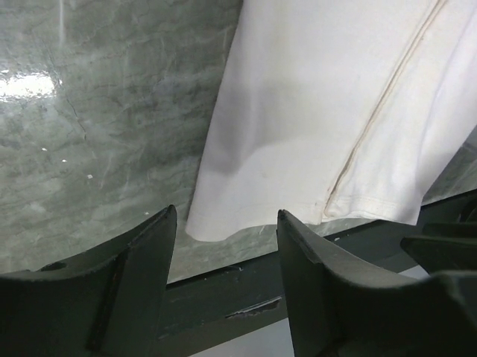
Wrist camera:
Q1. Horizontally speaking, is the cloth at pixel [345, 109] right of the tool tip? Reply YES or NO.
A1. YES

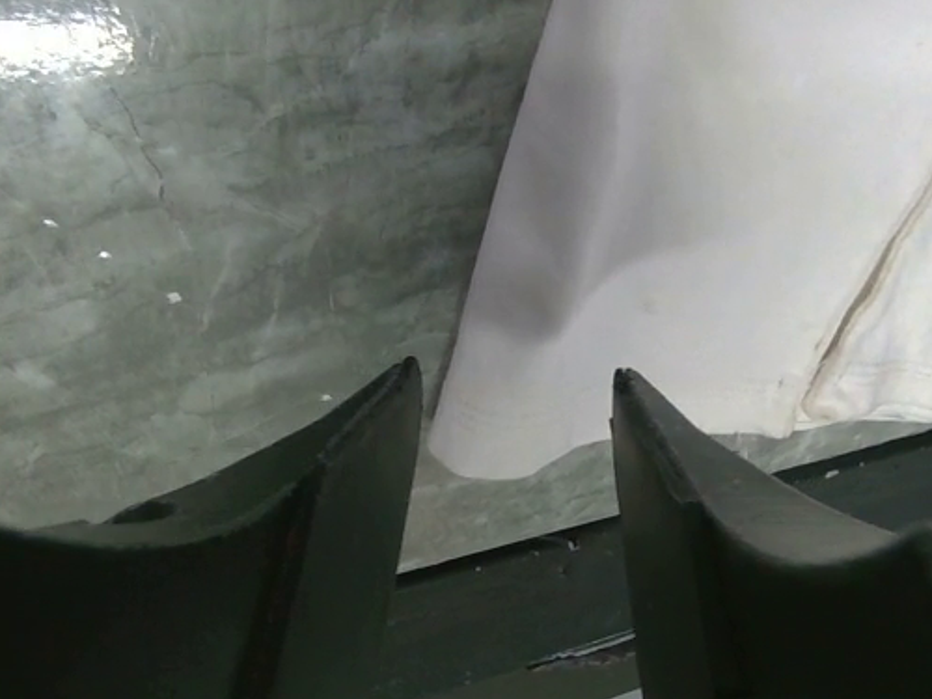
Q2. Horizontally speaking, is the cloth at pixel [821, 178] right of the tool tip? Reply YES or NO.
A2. YES

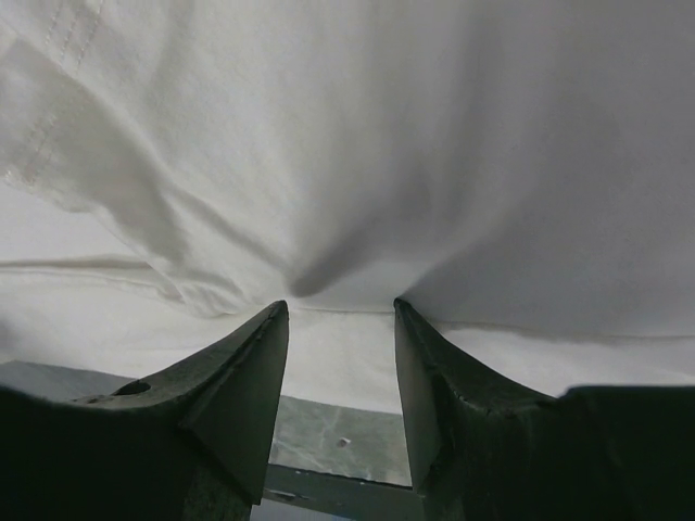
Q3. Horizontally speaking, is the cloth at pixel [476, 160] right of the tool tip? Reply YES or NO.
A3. YES

